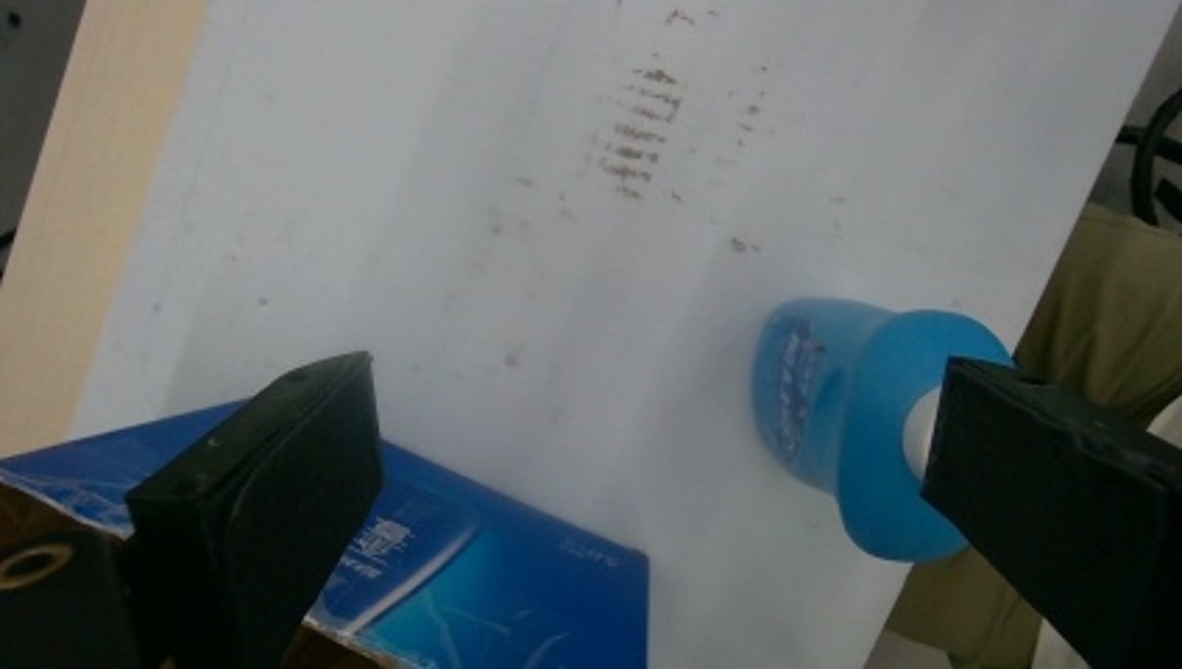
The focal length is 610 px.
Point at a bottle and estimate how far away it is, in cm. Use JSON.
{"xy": [851, 358], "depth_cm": 19.8}
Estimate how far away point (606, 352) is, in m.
0.347
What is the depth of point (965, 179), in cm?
32.8
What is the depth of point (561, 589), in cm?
27.7
